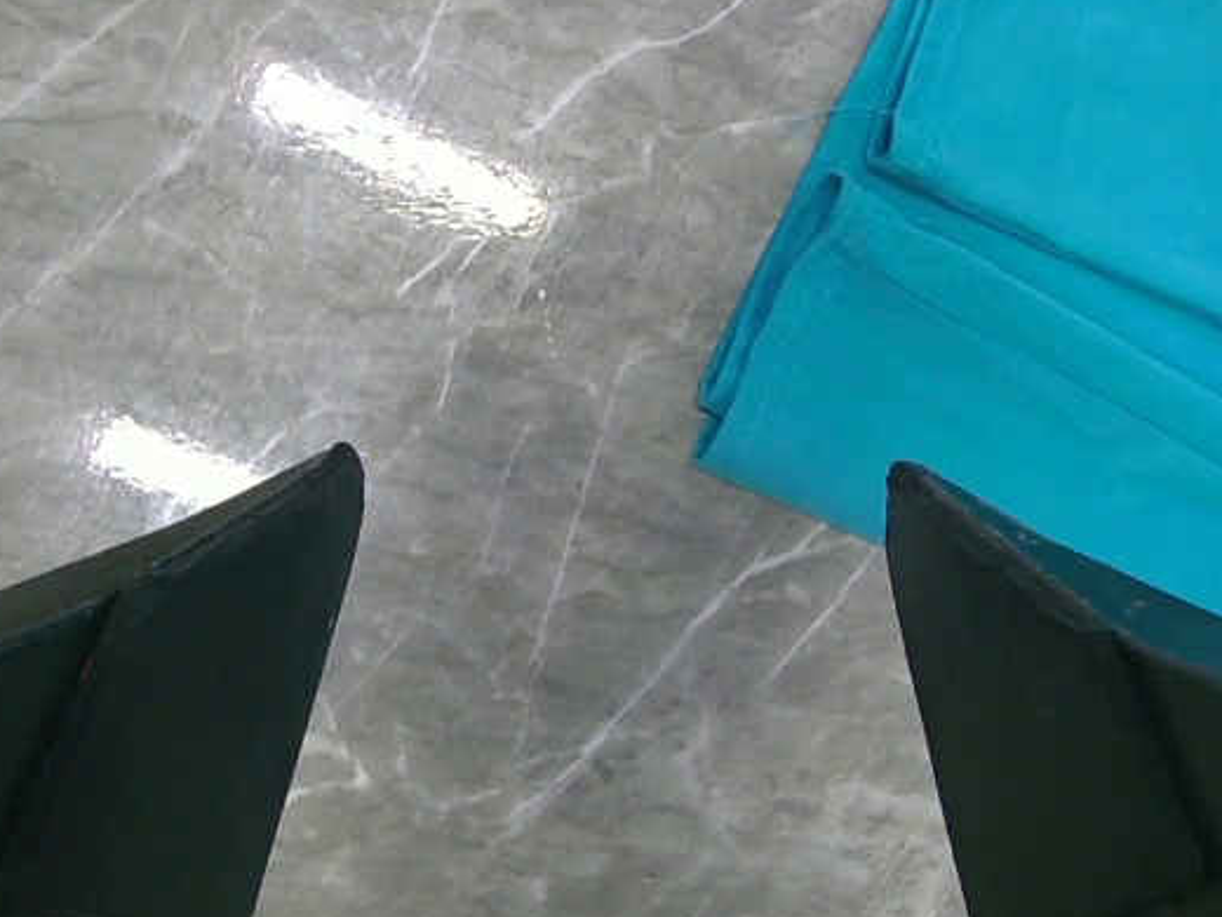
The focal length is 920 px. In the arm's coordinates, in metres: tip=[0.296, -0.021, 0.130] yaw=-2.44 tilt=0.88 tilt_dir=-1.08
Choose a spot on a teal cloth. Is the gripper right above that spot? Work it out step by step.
Teal cloth: at (1086, 269)
Spot straight below the gripper: (540, 418)
Offset right in the picture: about 0.171 m
Offset up in the picture: about 0.046 m
Picture right, in the arm's axes = (cos(yaw), sin(yaw)) = (cos(-2.44), sin(-2.44)) = (-0.764, -0.645)
Picture up, in the arm's axes = (-sin(yaw), cos(yaw)) = (0.645, -0.764)
Move = offset right * picture right + offset up * picture up = 0.171 * (-0.764, -0.645) + 0.046 * (0.645, -0.764) = (-0.101, -0.145) m
New position = tip + move = (0.296, -0.021) + (-0.101, -0.145) = (0.195, -0.166) m
Distance to move = sqrt((-0.101)^2 + (-0.145)^2) = 0.177 m
Lined up (within 0.02 m)? 0.177 >= 0.02, so no
